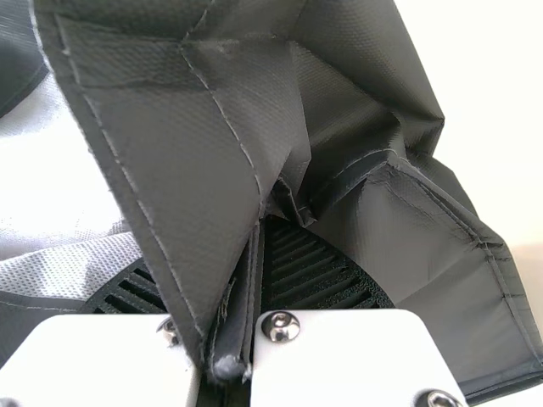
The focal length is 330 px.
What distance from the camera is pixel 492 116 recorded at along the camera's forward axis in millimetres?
305

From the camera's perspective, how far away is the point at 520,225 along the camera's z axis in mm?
314

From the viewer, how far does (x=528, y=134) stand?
0.30m

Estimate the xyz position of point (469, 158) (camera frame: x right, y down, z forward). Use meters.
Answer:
(0.224, -0.051, 0.374)

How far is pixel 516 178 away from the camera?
0.34m

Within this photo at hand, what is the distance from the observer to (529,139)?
0.30 metres

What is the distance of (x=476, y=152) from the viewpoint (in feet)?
1.18

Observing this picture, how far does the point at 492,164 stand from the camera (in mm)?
358

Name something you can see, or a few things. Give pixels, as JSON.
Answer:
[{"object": "bag", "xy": [170, 162]}]

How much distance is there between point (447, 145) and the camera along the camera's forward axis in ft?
1.24
